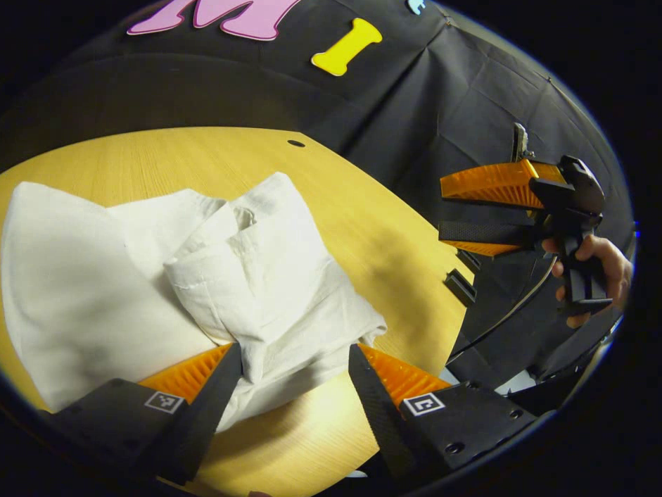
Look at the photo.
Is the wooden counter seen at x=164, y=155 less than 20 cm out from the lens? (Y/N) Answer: N.
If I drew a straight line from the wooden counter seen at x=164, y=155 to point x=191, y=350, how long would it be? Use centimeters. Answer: 38.3 cm.
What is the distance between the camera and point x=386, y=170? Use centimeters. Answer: 84.0 cm.
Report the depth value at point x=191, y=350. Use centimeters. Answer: 11.4 cm.
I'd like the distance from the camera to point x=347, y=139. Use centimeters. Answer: 85.0 cm.
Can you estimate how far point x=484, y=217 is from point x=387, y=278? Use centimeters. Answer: 67.9 cm.
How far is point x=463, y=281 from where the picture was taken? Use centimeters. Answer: 36.4 cm.
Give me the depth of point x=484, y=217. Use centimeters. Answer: 71.0 cm.
